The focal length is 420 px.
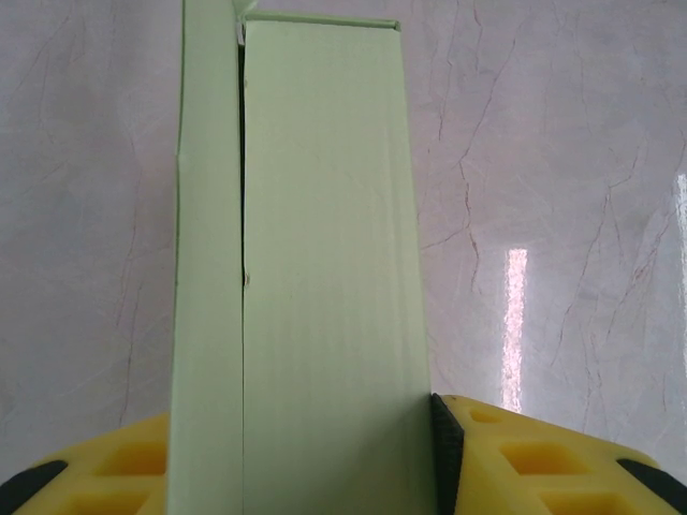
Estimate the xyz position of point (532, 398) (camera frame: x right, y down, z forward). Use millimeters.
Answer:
(92, 66, 197)

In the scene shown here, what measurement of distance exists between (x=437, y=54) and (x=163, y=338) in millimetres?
207

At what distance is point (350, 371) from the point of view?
8.5 cm

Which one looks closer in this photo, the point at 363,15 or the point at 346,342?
the point at 346,342

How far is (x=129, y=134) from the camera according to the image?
202 millimetres

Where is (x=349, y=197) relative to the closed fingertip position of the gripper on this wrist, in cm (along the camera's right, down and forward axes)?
(0.2, -4.9, 0.1)

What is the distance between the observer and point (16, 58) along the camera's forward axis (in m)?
0.204

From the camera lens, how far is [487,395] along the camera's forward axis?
195 mm

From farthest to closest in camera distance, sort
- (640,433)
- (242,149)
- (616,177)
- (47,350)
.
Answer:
1. (616,177)
2. (640,433)
3. (47,350)
4. (242,149)

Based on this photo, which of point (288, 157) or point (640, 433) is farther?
point (640, 433)

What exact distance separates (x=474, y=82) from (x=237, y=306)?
21.0 cm

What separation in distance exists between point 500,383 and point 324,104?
0.158 m

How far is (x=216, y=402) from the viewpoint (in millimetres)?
68

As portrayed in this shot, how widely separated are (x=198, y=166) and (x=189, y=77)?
0.052 feet

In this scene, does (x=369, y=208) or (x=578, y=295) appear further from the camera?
(x=578, y=295)

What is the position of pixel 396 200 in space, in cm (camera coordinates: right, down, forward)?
(1.3, -1.3, 9.6)

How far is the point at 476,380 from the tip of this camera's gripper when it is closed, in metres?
0.123

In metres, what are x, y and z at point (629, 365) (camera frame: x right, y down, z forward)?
(0.145, 0.053, 0.207)

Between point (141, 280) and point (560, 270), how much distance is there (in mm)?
204

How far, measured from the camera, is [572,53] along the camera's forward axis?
248 mm

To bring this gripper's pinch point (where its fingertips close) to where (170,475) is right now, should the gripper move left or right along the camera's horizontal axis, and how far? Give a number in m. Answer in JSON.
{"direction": "left", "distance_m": 0.024}

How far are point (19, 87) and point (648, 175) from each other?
0.331 meters

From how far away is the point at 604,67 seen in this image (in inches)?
9.77

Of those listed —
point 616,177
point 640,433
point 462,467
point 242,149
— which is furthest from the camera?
point 616,177

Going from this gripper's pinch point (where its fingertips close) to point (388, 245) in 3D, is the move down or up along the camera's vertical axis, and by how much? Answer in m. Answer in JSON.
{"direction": "up", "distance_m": 0.038}

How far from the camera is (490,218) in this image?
21.6 centimetres

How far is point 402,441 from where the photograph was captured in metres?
0.084
